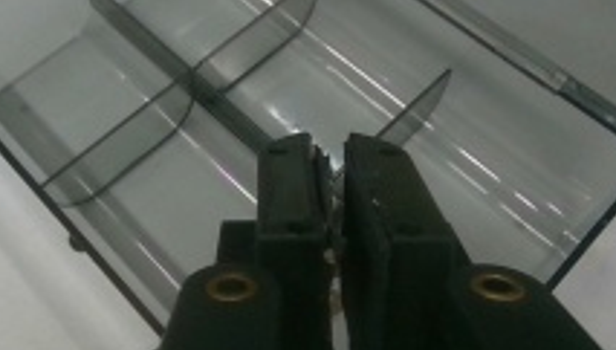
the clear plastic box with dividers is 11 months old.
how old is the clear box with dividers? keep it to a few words 11 months old
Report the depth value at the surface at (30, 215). 204mm
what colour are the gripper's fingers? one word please black
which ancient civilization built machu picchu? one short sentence machu picchu was built by the inca.
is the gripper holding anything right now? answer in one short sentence it doesn't look like the gripper is holding anything.
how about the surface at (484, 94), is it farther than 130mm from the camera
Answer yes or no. yes
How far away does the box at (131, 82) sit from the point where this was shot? 226mm
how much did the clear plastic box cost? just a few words can't tell from the photo
